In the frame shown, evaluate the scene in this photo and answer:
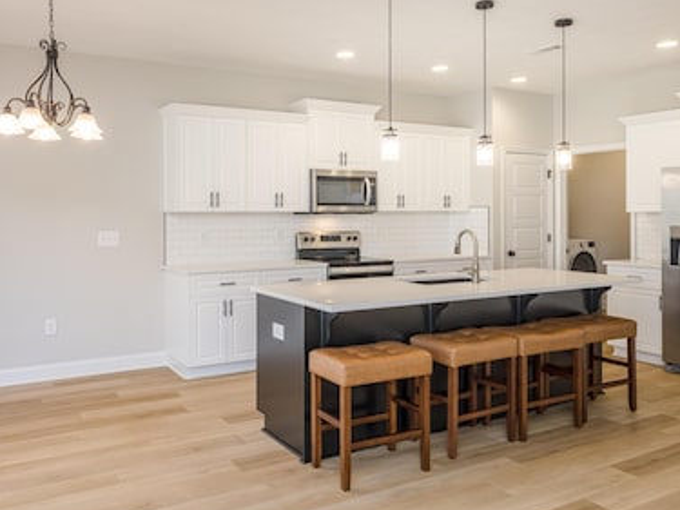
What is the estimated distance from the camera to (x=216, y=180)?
5475 mm

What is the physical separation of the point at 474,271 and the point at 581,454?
1.32 m

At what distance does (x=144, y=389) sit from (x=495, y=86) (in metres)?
4.59

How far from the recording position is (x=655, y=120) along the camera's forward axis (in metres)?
5.96

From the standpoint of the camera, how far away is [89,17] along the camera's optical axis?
4157mm

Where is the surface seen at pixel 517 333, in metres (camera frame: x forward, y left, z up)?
(4.00, -1.08, -0.47)

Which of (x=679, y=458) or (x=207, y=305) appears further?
(x=207, y=305)

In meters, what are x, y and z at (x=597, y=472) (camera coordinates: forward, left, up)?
(3.48, -1.34, -1.14)

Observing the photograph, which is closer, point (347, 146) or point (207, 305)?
point (207, 305)

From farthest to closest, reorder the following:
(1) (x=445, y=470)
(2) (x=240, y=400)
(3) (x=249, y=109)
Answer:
(3) (x=249, y=109) > (2) (x=240, y=400) > (1) (x=445, y=470)

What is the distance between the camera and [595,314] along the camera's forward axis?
15.8 feet

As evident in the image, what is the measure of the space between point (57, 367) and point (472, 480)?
11.4 feet

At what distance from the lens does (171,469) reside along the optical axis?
3.36 meters

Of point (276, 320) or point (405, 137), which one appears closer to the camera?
point (276, 320)

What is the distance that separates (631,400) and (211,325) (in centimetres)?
315

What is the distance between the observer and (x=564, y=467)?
3.54 metres

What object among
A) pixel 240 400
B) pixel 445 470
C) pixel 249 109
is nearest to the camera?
pixel 445 470

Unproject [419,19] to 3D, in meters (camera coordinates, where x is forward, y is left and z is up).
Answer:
(4.43, -0.55, 1.65)

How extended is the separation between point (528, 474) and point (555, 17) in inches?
119

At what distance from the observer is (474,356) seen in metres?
3.65

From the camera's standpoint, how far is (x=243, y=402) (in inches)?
180

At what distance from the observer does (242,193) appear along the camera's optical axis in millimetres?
5609

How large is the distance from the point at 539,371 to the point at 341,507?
1975 millimetres
